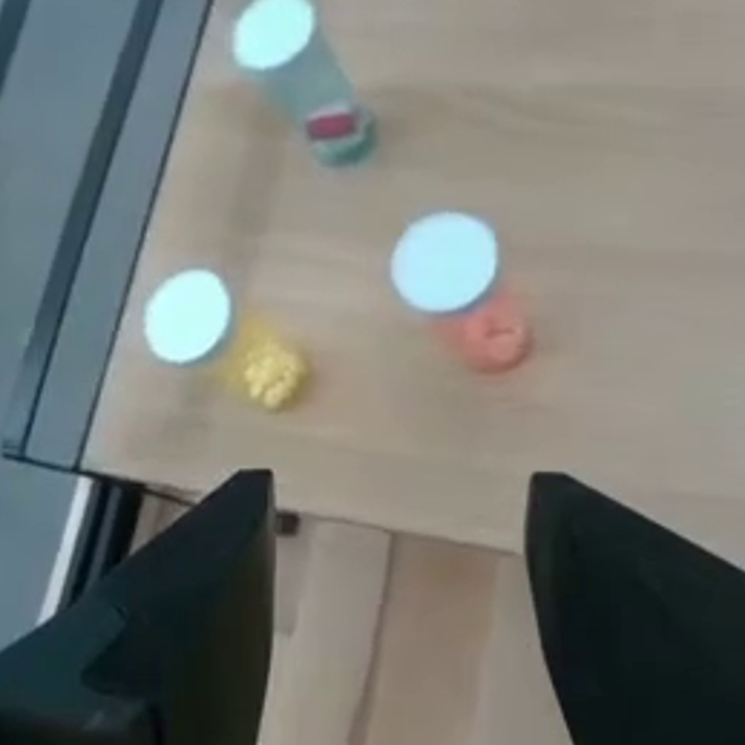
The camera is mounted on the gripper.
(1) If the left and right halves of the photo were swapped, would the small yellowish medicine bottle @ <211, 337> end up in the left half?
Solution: No
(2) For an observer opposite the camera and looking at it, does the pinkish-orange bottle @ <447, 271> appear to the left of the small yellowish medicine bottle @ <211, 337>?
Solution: Yes
